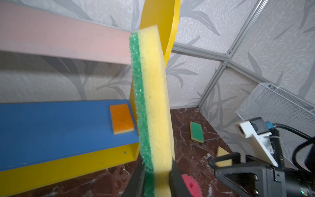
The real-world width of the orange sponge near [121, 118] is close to 67 mm.
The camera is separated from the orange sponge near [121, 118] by 396 mm.
